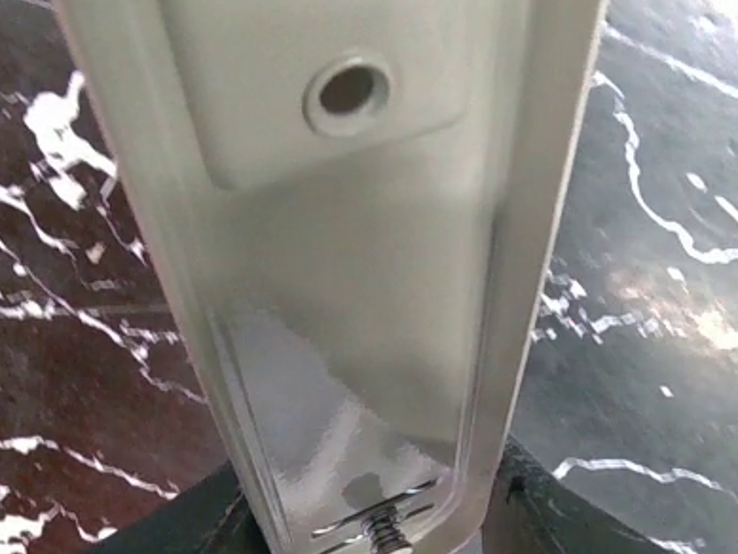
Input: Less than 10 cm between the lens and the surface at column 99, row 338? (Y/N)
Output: N
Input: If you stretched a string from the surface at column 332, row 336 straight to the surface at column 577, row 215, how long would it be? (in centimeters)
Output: It comes to 9.7 cm.
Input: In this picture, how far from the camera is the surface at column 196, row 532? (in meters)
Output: I'd say 0.085 m.
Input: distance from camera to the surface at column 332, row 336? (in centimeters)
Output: Depth: 7.6 cm.
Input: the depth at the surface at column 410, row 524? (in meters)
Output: Close to 0.119 m.
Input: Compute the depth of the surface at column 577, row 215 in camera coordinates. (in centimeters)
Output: Close to 15.8 cm.
